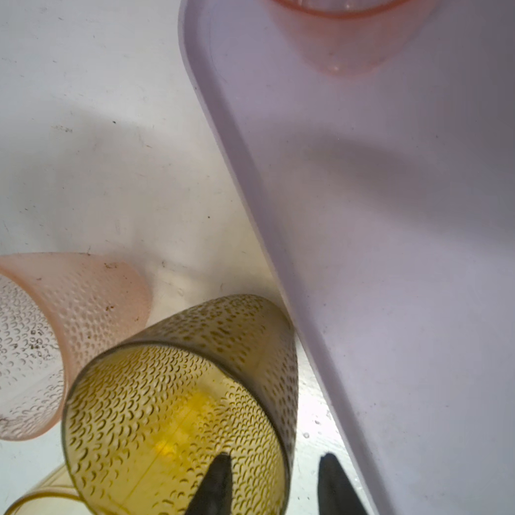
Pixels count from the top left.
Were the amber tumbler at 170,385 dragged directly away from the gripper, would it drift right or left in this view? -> left
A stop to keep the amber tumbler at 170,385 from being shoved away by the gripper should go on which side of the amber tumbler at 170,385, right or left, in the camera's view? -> left
